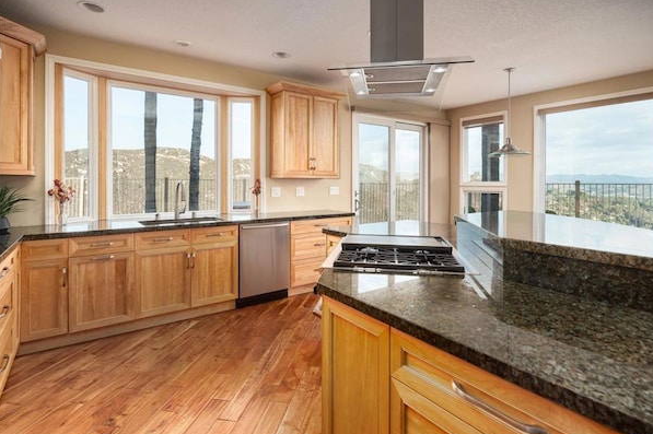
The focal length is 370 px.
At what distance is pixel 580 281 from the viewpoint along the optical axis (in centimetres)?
114

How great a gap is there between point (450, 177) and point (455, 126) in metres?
0.86

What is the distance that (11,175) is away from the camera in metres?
2.83

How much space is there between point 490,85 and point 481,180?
5.34 feet

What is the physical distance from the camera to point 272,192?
4.42m

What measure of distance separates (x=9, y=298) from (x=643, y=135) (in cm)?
613

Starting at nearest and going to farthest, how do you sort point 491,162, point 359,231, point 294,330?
point 359,231 → point 294,330 → point 491,162

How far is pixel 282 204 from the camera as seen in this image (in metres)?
4.52

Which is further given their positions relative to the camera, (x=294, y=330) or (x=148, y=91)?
(x=148, y=91)

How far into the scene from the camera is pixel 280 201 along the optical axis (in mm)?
4500

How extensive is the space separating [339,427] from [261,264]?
101 inches

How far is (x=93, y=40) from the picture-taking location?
3.29 metres

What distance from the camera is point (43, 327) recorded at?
266cm

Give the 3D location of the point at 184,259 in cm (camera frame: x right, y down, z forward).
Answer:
(-127, 38, 329)

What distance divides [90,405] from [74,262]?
3.75 feet

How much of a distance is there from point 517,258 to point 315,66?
3388 mm

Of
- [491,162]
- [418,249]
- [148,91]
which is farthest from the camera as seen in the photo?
[491,162]

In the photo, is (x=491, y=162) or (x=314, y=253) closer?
(x=314, y=253)

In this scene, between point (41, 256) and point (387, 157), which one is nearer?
point (41, 256)

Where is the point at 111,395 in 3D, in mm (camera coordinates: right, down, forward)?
(-1255, 1040, 2148)

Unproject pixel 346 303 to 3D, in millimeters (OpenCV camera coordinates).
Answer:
(65, 285, 1209)

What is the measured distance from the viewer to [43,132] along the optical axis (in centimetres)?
305

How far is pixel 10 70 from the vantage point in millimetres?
2578
